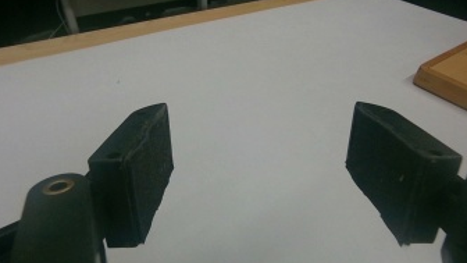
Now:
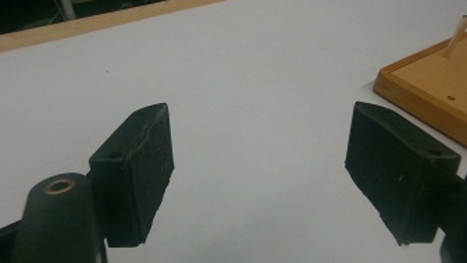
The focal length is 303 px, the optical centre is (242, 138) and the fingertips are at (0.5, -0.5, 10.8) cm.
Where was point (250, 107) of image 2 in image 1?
[255, 113]
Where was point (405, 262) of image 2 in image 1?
[402, 261]
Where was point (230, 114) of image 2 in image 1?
[235, 119]
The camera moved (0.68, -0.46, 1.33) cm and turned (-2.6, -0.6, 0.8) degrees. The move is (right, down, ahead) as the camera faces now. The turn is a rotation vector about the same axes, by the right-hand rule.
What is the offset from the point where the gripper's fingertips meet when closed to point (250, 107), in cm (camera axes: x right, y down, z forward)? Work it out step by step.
Same point in image 1: (255, 113)
Lens distortion: small
Without the rotation = (255, 113) rotated by (2.6, 0.6, -0.8) degrees = (258, 99)
Parallax in x = 258 − 250 = 8 px, too small to triangulate
Estimated depth ≈ 27.6 cm
Right of the camera = (x − centre x) × depth ÷ focal length = (250 − 242) × 27.6 ÷ 303 = 0.7 cm
Down from the camera = (y − centre y) × depth ÷ focal length = (107 − 138) × 27.6 ÷ 303 = -2.8 cm
Offset = (right, down, depth) − fingertips = (0.7, -2.8, 27.6) − (0.5, -0.5, 10.8) = (0.2, -2.3, 16.8) cm
Would closing now pinch that exact spot? no
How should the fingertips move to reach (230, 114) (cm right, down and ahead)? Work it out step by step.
Same point in image 1: (235, 119)
Lens distortion: small
Without the rotation = (235, 119) rotated by (2.6, 0.6, -0.8) degrees = (238, 105)
Parallax in y = 105 − 114 = -9 px, too small to triangulate
Estimated depth ≈ 26.7 cm
Right of the camera = (x − centre x) × depth ÷ focal length = (230 − 242) × 26.7 ÷ 303 = -1.1 cm
Down from the camera = (y − centre y) × depth ÷ focal length = (114 − 138) × 26.7 ÷ 303 = -2.1 cm
Offset = (right, down, depth) − fingertips = (-1.1, -2.1, 26.7) − (0.5, -0.5, 10.8) = (-1.6, -1.6, 15.9) cm
Would closing now pinch that exact spot? no
